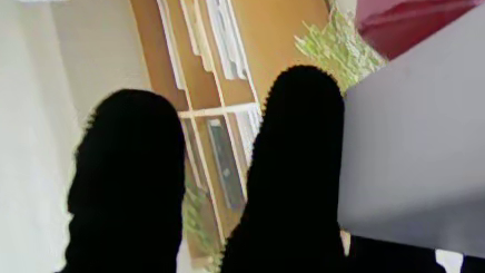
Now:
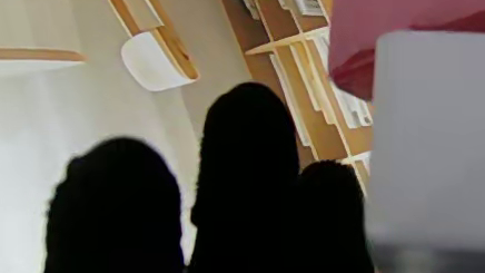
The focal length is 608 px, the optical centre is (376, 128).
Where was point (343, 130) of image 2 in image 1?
[219, 80]
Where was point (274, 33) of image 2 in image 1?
out of view
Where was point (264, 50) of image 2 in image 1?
out of view
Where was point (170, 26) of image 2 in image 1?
out of view
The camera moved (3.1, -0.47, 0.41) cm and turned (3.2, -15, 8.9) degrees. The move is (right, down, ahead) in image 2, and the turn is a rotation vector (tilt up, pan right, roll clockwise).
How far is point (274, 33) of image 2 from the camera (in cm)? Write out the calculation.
In image 1: out of view, so can't triangulate
Depth by eye ≈ 52.9 cm
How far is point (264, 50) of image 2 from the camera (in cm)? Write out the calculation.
In image 1: out of view, so can't triangulate
Depth by eye ≈ 51.2 cm
